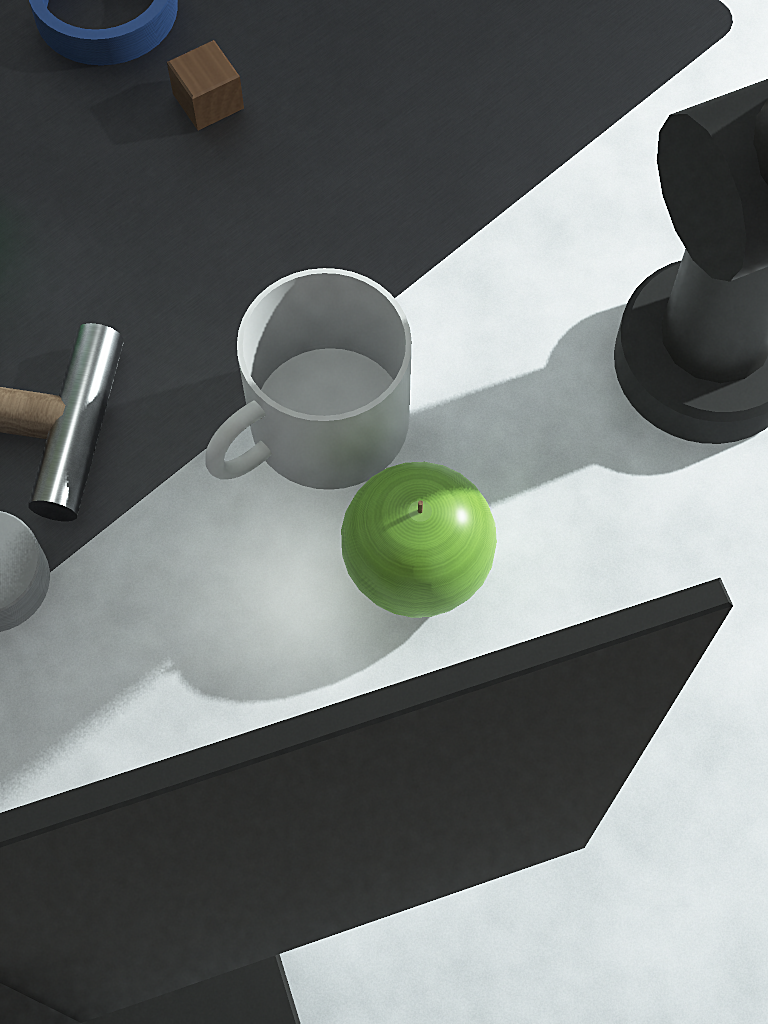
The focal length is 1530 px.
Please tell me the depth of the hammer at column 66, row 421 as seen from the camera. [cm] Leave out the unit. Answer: 83.3
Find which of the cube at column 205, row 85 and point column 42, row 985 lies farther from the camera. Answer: cube at column 205, row 85
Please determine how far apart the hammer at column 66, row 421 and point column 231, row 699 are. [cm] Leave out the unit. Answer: 17.7
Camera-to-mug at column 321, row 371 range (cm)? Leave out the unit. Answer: 87.0
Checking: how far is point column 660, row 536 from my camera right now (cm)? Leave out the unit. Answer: 83.5
